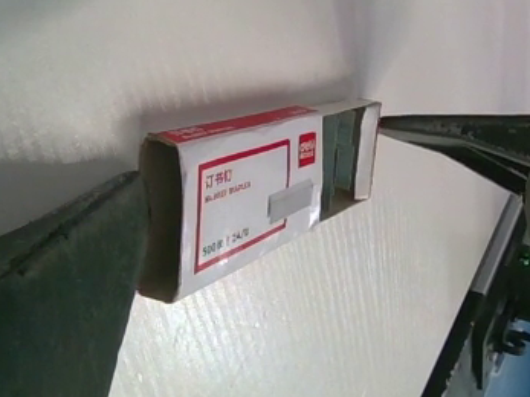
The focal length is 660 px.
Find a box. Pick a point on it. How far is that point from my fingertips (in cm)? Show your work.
Where the fingertips would meet: at (333, 186), depth ≈ 14.9 cm
Box: at (249, 176), depth ≈ 17.5 cm
Forward = object depth − fingertip depth = 17.5 − 14.9 = 2.6 cm
Right of the fingertips ≈ -2.3 cm
Down from the fingertips ≈ 0.0 cm
Total distance = √(forward² + right² + down²) = √(2.6² + (-2.3)² + 0.0²) = 3.5 cm
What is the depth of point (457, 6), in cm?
35.6
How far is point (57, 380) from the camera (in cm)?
10.3
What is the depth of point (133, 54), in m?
0.146
